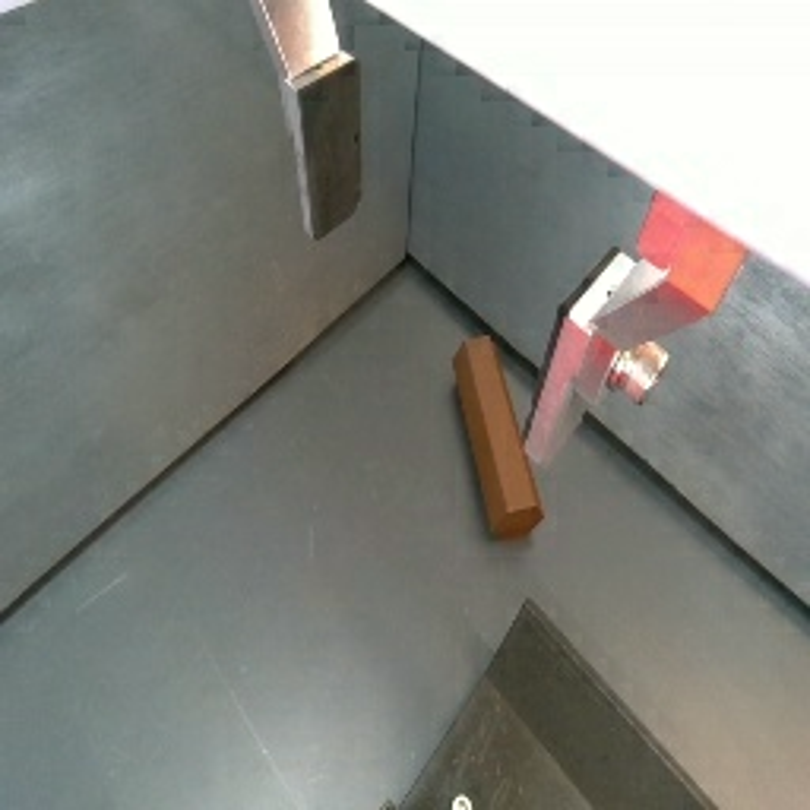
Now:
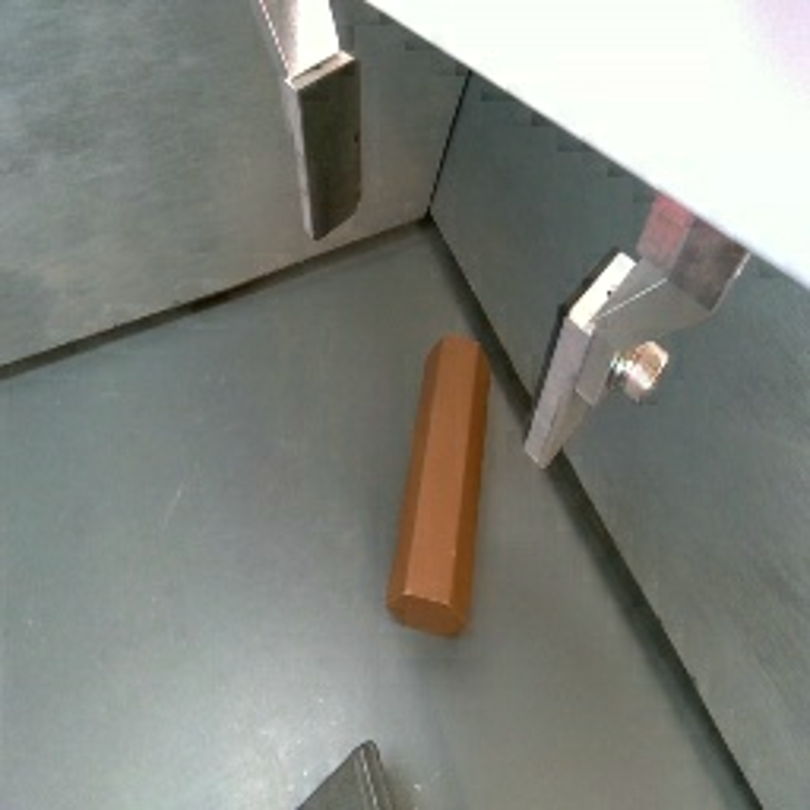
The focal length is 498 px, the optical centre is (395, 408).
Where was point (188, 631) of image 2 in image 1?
[363, 615]
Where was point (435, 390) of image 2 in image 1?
[474, 380]
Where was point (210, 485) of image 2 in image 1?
[331, 515]
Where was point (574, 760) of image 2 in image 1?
[624, 564]
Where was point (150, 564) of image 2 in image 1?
[314, 588]
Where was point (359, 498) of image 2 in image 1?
[438, 475]
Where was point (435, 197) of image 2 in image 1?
[410, 239]
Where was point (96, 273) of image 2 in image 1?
[182, 397]
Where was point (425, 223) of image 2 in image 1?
[406, 264]
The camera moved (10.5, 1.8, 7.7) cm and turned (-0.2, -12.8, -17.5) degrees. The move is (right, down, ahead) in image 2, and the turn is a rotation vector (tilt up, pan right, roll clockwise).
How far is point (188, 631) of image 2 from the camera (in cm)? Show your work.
Same point in image 1: (363, 615)
Lens distortion: small, but non-square pixels can throw off triangulation
Depth by eye ~ 20.6 cm
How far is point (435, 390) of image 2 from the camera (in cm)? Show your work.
Same point in image 1: (474, 380)
Lens distortion: small
Corrected for the turn = (474, 380) rotated by (0.2, 12.8, 17.5) degrees = (598, 421)
Disparity in x = 598 - 435 = 163 px
Pixels from centre = 598 - 395 = 203 px
Depth = (focal length * move right - pixels from centre * move ahead) / disparity = (498 * 10.5 - 203 * 7.7) / 163 = (5229 - 1563.1) / 163 = 3665.9 / 163 = 22.5 cm
